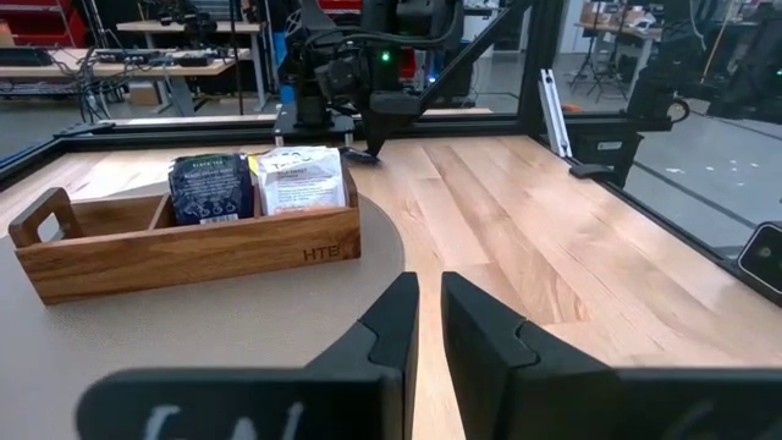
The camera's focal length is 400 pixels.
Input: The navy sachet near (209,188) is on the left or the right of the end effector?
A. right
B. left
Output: B
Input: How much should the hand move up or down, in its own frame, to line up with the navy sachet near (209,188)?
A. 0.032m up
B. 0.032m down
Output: B
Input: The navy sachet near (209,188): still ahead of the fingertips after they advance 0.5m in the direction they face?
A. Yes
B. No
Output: B
